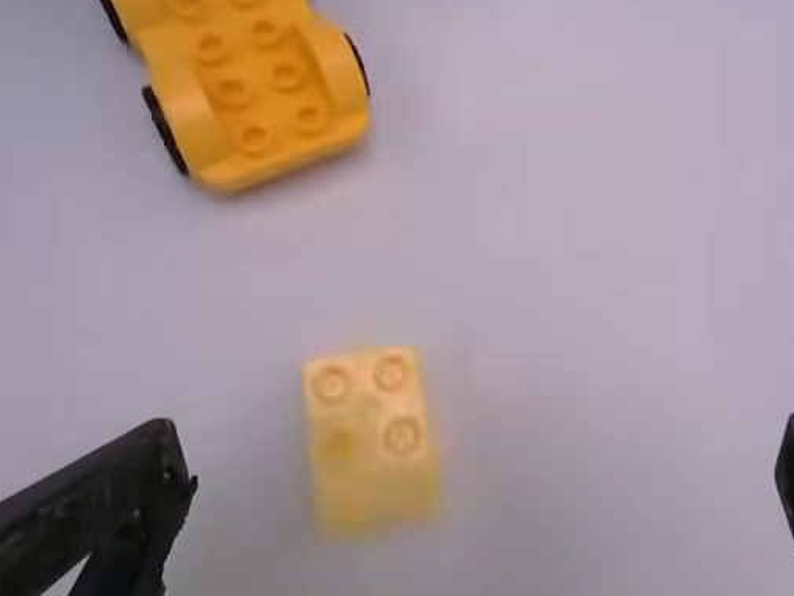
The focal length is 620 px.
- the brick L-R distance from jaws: 1 inch to the left.
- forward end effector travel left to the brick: 2 inches.
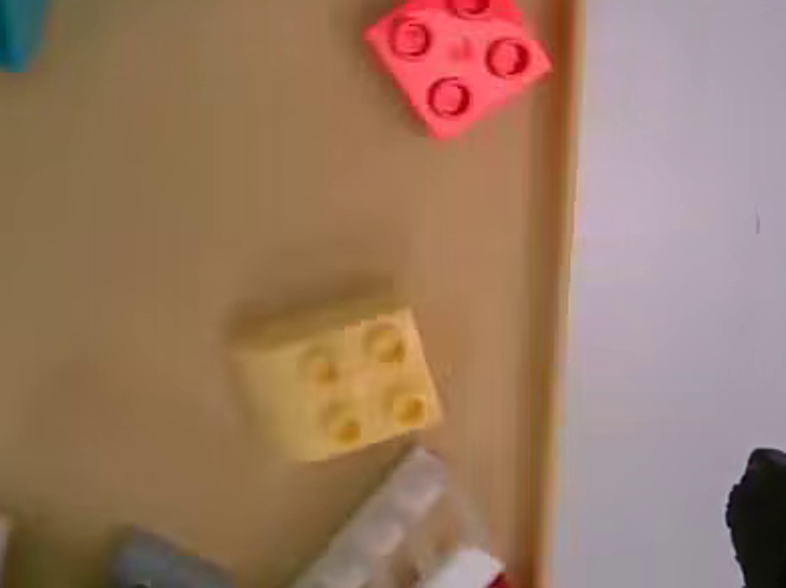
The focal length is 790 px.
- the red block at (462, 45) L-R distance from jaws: 1 inch to the right.
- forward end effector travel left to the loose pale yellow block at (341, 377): 3 inches.
